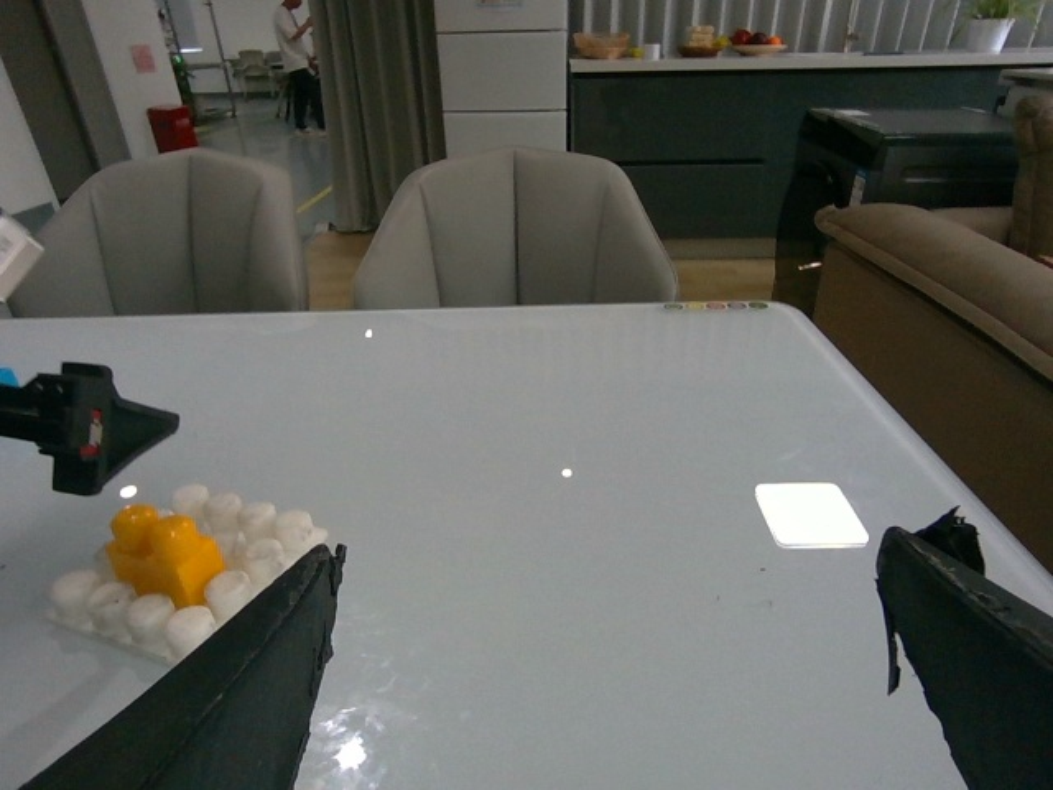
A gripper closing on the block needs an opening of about 67 mm.
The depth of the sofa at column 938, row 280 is 1194 mm.
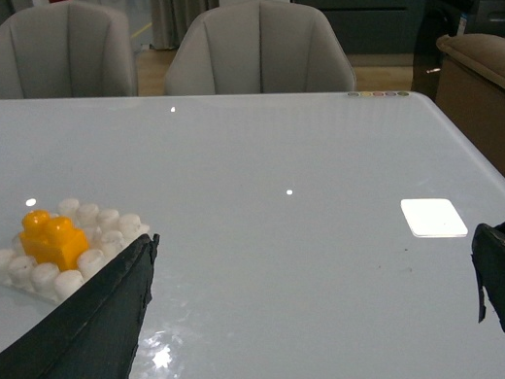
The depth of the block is 395 mm.
